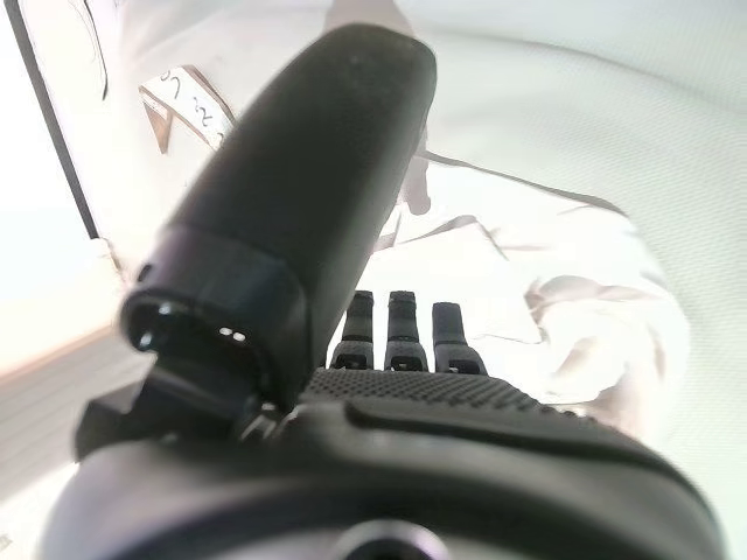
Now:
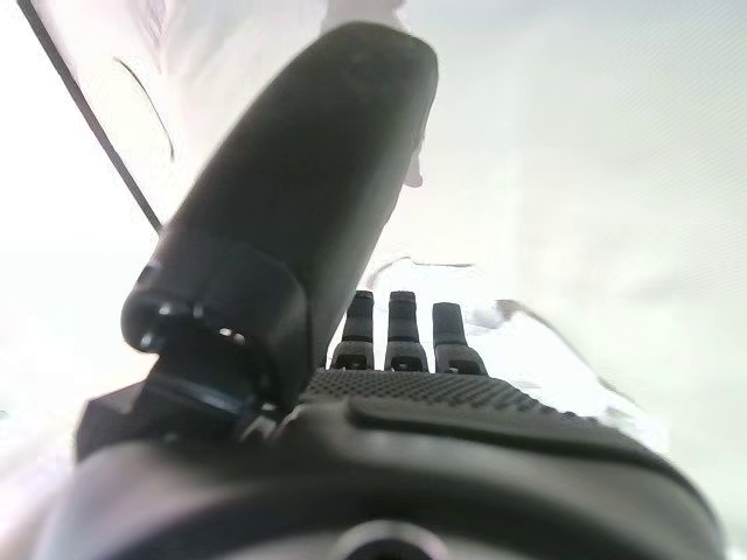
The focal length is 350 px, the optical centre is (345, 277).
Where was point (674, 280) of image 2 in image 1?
[509, 362]
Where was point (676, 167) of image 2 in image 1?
[526, 282]
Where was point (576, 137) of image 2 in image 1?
[467, 236]
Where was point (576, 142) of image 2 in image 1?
[466, 240]
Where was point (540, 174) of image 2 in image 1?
[438, 255]
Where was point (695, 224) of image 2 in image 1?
[529, 326]
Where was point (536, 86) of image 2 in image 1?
[450, 188]
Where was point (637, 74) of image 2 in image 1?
[517, 206]
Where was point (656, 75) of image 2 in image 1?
[529, 212]
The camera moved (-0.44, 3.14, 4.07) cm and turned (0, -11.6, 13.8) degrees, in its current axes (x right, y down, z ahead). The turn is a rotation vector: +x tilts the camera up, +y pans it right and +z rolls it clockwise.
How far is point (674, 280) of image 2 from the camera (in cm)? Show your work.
In image 1: (509, 362)
Lens distortion: small
Corrected for the turn = (509, 362) rotated by (0, 11.6, -13.8) degrees = (624, 317)
Disparity in x = 624 - 674 = -50 px
Pixels from centre = 624 - 345 = 279 px
Depth = (focal length * move right - pixels from centre * move ahead) / disparity = (350 * (-0.44) - 279 * 4.07) / (-50) = (-154 - 1135.53) / (-50) = -1289.53 / (-50) = 25.8 cm
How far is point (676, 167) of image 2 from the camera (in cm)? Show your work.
In image 1: (526, 282)
Lens distortion: small
Corrected for the turn = (526, 282) rotated by (0, 11.6, -13.8) degrees = (622, 224)
Disparity in y = 224 - 167 = 57 px
Pixels from centre = 224 - 277 = -53 px
Depth = (focal length * move down - pixels from centre * move ahead) / disparity = (350 * 3.14 - (-53) * 4.07) / 57 = (1099 - (-215.71)) / 57 = 1314.71 / 57 = 23.1 cm
